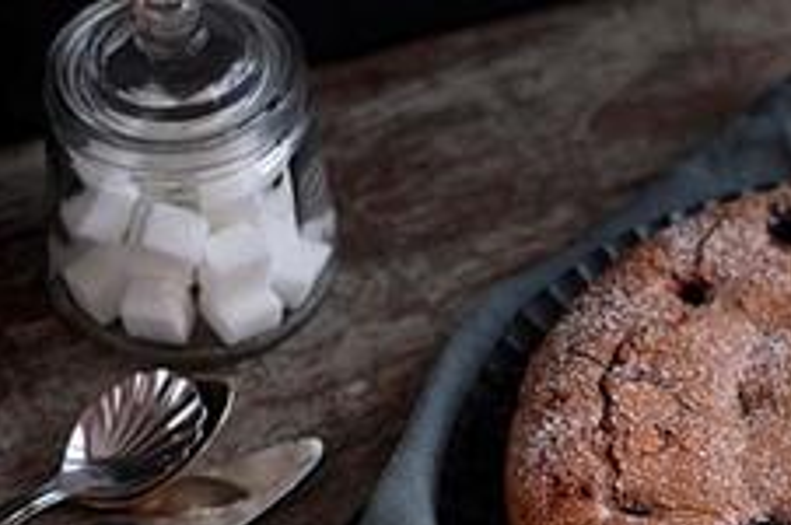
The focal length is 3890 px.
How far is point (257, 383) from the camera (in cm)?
113.6
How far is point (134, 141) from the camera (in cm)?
110.0
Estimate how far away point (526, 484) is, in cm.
105.3
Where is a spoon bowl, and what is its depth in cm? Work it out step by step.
Position in the image: (134, 439)
Endpoints: (68, 491), (197, 386)
Size in the image = √((197 − 68)² + (491 − 386)²) = 166 px
Actual size ≈ 4.7 cm
Distance = focal length × actual size / size in the image = 3890 × 4.7 / 166 = 110.1 cm
